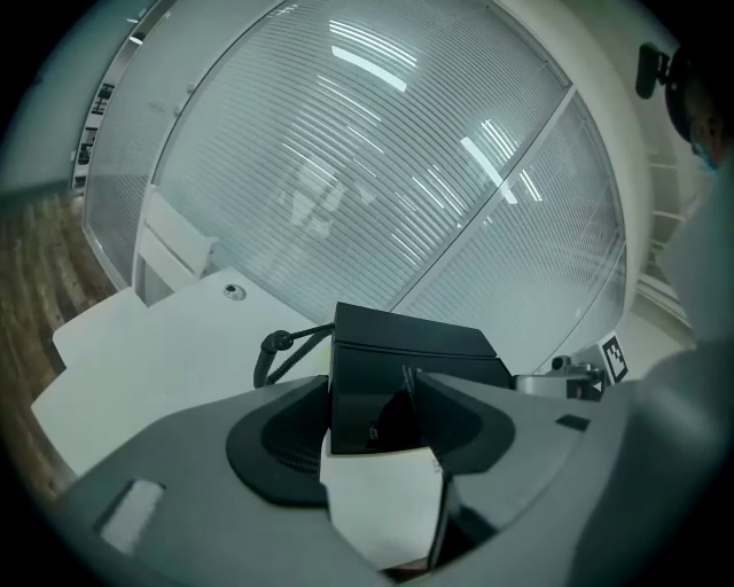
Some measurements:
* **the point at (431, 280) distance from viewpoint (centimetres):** 51.6
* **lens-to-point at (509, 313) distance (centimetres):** 61.8
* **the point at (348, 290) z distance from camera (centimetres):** 56.1
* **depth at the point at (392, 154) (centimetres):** 40.1
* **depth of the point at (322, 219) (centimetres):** 46.7
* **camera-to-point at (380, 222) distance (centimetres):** 48.1
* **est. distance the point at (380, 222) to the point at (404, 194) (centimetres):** 10.9
